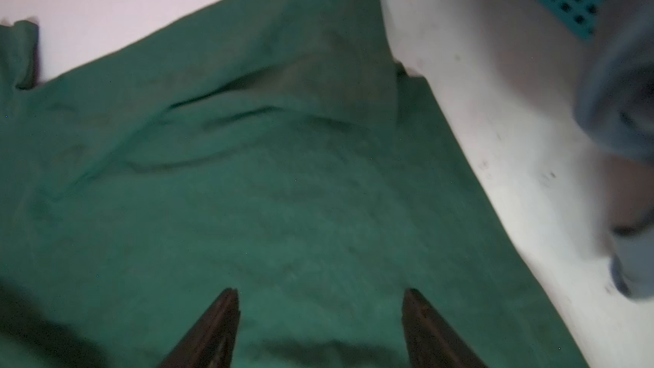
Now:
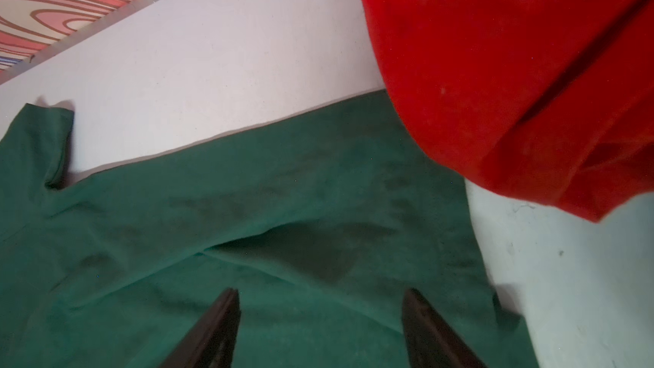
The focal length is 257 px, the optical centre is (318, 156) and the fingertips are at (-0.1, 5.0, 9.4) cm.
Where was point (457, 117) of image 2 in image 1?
out of view
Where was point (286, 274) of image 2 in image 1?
[239, 110]
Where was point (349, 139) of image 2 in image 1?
out of view
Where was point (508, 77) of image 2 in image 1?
out of view
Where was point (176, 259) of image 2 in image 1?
[144, 126]
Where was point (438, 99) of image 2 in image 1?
out of view
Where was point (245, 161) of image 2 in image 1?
[201, 34]
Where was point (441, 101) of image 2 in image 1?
out of view
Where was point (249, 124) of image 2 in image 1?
[203, 4]
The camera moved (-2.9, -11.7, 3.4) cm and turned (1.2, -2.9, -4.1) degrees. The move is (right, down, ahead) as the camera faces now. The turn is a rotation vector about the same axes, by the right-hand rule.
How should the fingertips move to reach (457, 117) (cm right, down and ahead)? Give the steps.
Match in image 1: out of view, so can't triangulate
Estimated depth ≈ 9.9 cm
Right of the camera = (x − centre x) × depth / focal length = (457 − 318) × 9.9 / 257 = 5.4 cm
Down from the camera = (y − centre y) × depth / focal length = (117 − 156) × 9.9 / 257 = -1.5 cm
Offset = (right, down, depth) − fingertips = (5.4, -1.5, 9.9) − (-0.1, 5.0, 9.4) = (5.5, -6.5, 0.5) cm
Would the fingertips close on that exact spot? no
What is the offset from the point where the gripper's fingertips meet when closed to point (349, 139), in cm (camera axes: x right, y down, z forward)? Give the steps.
Match in image 1: out of view, so can't triangulate
Estimated depth ≈ 19.6 cm
Right of the camera = (x − centre x) × depth / focal length = (349 − 318) × 19.6 / 257 = 2.4 cm
Down from the camera = (y − centre y) × depth / focal length = (139 − 156) × 19.6 / 257 = -1.3 cm
Offset = (right, down, depth) − fingertips = (2.4, -1.3, 19.6) − (-0.1, 5.0, 9.4) = (2.5, -6.3, 10.2) cm
Would the fingertips close on that exact spot? no
